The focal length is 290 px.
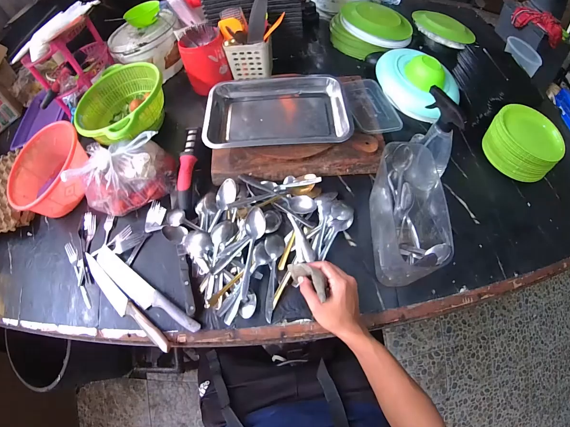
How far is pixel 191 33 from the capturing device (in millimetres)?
630

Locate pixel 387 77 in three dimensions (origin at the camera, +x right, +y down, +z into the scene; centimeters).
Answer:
(26.6, -34.4, 65.7)

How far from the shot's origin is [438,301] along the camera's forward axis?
491 millimetres

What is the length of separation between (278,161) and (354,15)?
54.3 centimetres

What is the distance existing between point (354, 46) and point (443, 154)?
46.0 centimetres

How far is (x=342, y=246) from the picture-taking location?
550 mm

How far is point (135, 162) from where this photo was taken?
525 mm

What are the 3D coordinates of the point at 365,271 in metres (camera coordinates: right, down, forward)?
(0.149, 0.107, 0.522)

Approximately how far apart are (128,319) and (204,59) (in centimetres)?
61.5

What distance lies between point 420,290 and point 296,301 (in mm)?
238

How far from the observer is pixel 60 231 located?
1.912ft

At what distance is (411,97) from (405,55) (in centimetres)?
11.8

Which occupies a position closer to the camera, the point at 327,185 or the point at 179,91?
the point at 327,185

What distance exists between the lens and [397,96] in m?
0.659

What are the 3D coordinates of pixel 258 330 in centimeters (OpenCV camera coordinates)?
(-4.4, 20.7, 48.6)

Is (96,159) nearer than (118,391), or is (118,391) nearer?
(96,159)

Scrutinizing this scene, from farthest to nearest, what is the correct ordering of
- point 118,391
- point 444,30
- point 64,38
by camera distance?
point 118,391, point 444,30, point 64,38

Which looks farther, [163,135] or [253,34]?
[163,135]

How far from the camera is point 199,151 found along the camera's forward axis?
0.608 meters

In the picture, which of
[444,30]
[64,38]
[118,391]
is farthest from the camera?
[118,391]

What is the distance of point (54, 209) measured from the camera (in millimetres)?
543

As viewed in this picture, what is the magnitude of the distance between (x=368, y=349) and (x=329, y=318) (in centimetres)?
8.4

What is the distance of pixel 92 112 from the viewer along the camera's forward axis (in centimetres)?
64.6
